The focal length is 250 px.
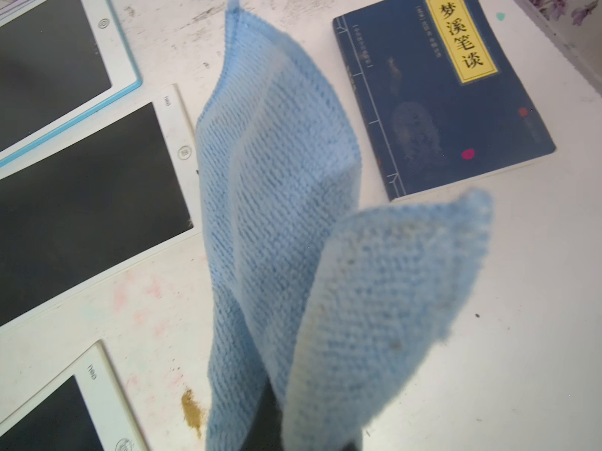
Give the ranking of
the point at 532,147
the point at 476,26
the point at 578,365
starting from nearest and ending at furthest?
the point at 578,365 → the point at 532,147 → the point at 476,26

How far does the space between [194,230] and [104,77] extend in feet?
0.666

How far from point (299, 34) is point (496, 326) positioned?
0.304 m

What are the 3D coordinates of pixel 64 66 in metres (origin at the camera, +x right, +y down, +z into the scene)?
(-0.273, -0.170, 0.283)

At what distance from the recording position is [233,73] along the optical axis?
11.5 centimetres

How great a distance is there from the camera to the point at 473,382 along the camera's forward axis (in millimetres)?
185

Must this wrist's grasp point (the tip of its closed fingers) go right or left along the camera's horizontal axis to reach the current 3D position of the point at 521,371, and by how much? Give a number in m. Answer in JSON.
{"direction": "right", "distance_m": 0.158}

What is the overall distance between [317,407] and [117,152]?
293 millimetres

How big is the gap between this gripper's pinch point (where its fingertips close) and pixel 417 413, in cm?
14.4

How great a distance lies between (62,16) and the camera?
0.989ft

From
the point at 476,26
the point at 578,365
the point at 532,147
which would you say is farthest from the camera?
the point at 476,26

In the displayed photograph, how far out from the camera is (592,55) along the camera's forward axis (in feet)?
0.893

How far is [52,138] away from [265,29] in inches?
11.54

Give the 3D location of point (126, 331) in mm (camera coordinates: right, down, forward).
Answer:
(-150, 86, 215)

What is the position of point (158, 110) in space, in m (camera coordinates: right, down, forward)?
(-0.148, -0.112, 0.259)

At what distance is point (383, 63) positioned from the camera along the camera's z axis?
23.7 cm

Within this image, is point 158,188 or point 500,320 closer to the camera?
point 500,320

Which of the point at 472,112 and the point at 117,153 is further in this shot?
the point at 117,153

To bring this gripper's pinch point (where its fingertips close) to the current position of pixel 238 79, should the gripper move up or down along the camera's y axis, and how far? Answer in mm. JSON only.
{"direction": "up", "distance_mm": 112}

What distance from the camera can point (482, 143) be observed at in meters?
0.215

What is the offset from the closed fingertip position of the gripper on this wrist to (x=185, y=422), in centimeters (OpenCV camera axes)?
(-8.9, 9.4, 10.1)

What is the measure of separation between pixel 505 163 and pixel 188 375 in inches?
11.97

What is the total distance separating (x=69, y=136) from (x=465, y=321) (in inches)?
16.05

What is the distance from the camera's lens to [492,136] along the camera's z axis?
8.48 inches

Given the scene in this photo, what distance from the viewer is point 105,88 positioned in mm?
271

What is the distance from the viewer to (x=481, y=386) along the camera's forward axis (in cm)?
18.4
